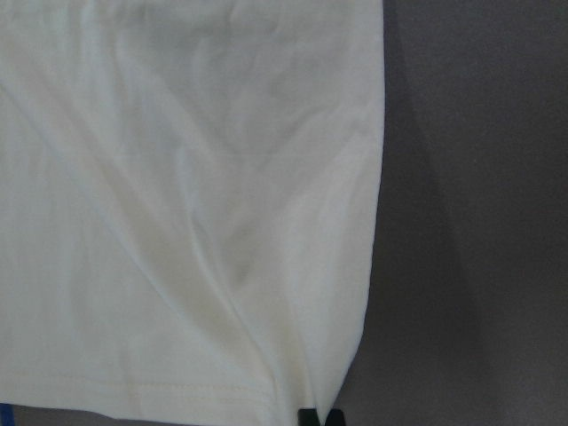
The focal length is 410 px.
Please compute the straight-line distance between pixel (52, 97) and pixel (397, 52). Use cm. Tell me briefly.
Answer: As the crow flies, pixel (52, 97) to pixel (397, 52) is 16.8 centimetres.
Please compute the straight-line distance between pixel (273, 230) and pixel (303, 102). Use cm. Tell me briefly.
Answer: As the crow flies, pixel (273, 230) to pixel (303, 102) is 6.0 centimetres.
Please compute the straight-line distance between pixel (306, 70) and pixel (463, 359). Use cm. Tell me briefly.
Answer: As the crow flies, pixel (306, 70) to pixel (463, 359) is 14.5 centimetres.
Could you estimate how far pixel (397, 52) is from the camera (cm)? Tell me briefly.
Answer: The camera's distance to pixel (397, 52) comes out to 17.4 centimetres.
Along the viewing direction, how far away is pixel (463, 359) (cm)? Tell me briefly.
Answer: Judging by eye, pixel (463, 359) is 18.0 centimetres from the camera.
